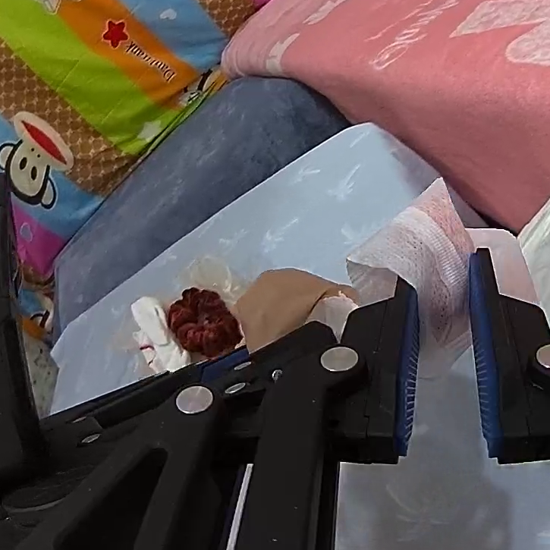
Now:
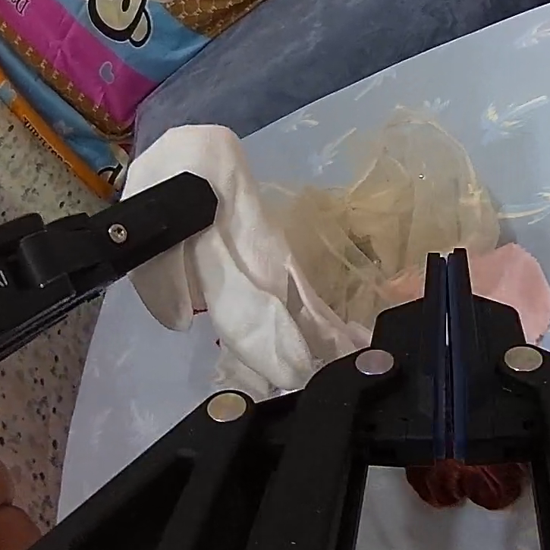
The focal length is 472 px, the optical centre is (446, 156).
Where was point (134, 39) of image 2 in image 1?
[44, 202]
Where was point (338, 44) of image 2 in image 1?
[193, 196]
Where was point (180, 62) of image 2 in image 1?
[83, 220]
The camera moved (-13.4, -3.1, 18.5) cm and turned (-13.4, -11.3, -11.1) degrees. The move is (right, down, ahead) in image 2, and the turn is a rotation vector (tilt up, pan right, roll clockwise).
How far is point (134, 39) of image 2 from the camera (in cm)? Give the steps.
Same point in image 1: (44, 202)
Lens distortion: too large to triangulate
Depth ≈ 75.0 cm
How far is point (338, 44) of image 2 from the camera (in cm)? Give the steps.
Same point in image 1: (193, 196)
Lens distortion: too large to triangulate
Depth ≈ 62.7 cm
